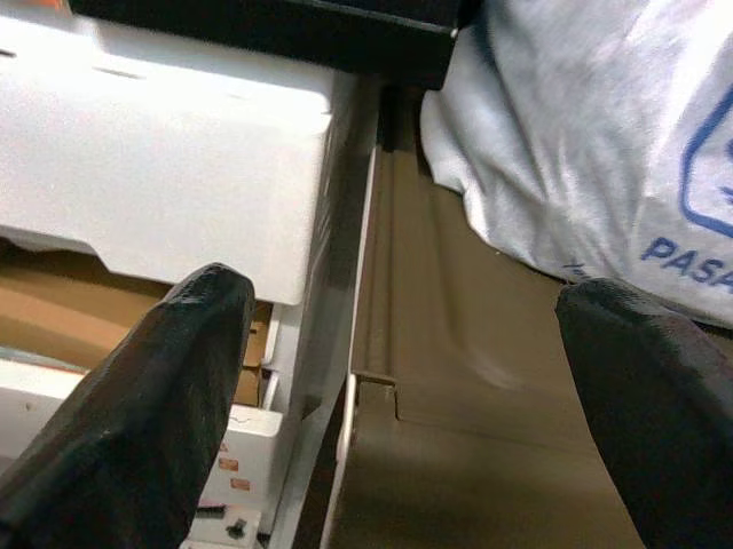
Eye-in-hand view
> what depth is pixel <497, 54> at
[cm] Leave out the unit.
29.1
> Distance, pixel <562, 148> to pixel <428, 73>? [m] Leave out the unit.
0.081
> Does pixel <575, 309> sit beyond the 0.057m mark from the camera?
Yes.
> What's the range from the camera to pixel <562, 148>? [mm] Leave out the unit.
239
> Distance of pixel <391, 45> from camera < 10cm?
No.
